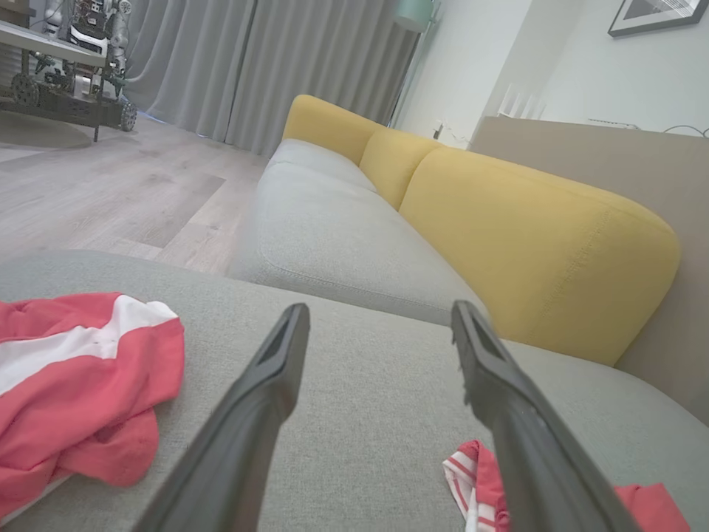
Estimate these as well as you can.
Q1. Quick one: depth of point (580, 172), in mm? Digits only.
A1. 1132

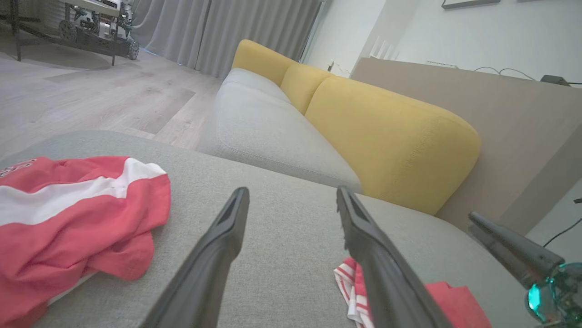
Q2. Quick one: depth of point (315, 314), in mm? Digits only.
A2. 228

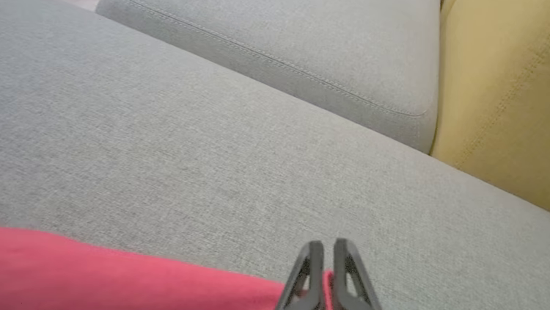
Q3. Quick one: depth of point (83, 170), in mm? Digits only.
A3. 236

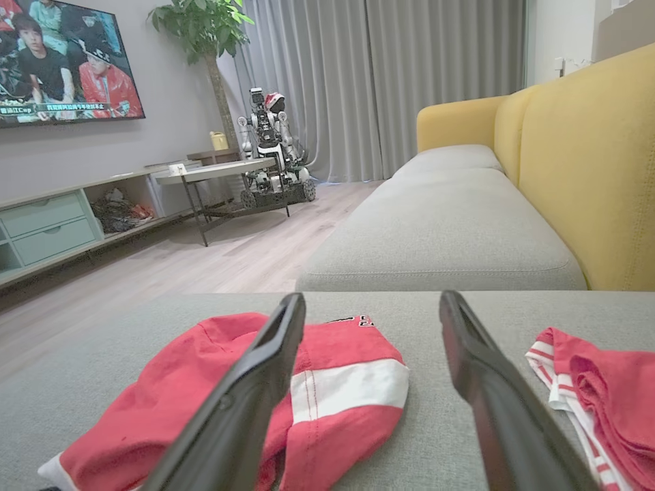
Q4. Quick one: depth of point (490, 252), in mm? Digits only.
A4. 586

